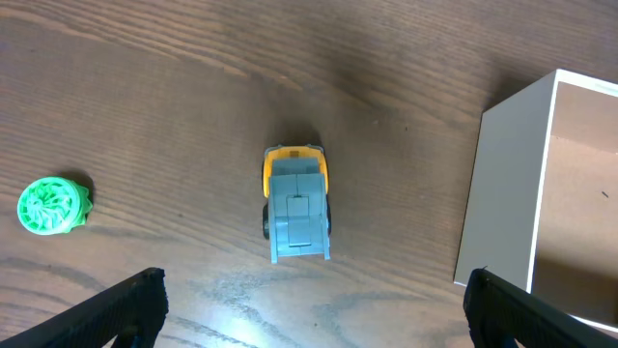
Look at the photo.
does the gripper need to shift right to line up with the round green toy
No
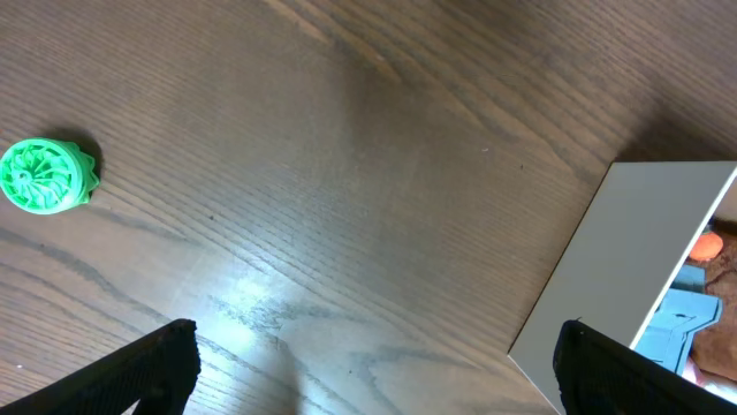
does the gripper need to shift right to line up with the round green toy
No
